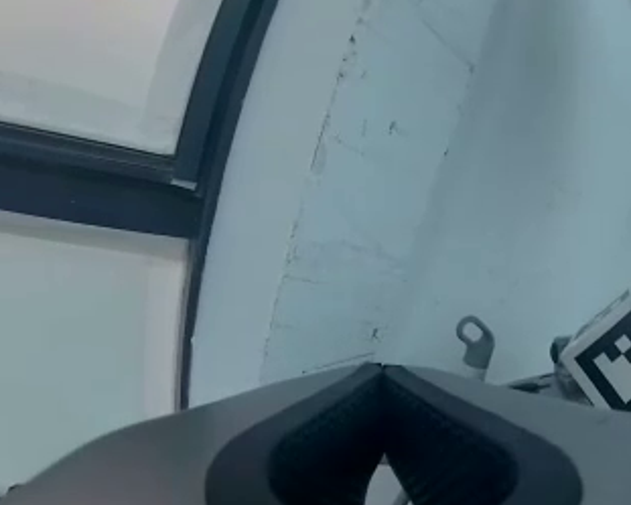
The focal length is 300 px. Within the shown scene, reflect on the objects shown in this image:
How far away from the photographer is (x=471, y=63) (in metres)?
0.18

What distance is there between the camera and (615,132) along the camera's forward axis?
16.78 inches

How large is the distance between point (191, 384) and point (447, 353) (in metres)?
0.40

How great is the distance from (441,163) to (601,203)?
1.967 feet

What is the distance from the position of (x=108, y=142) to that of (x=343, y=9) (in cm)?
40.9

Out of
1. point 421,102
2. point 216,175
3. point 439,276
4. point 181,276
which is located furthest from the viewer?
point 181,276

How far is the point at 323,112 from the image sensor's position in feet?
0.53

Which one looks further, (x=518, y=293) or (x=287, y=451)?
(x=518, y=293)

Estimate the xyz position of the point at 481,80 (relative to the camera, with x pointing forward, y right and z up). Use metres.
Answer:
(0.244, 0.160, 0.172)

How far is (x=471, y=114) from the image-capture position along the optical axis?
0.841 feet

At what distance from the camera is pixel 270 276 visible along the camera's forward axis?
198 mm

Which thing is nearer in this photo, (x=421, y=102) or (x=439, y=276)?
(x=421, y=102)

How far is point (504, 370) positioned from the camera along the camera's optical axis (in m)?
0.50

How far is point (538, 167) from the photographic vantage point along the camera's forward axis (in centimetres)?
34.1

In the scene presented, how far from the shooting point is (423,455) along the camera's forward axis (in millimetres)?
77

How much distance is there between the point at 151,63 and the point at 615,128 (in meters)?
0.88

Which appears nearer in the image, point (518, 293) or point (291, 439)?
point (291, 439)

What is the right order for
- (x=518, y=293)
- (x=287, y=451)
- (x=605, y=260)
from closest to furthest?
1. (x=287, y=451)
2. (x=518, y=293)
3. (x=605, y=260)

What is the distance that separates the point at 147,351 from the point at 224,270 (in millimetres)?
337

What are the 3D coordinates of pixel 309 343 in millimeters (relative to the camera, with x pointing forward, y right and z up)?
(221, -5, -65)

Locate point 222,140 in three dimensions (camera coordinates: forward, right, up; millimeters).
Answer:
(383, -124, 141)

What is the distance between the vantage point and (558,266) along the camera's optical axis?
0.47m

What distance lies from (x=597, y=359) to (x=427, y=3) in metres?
0.25
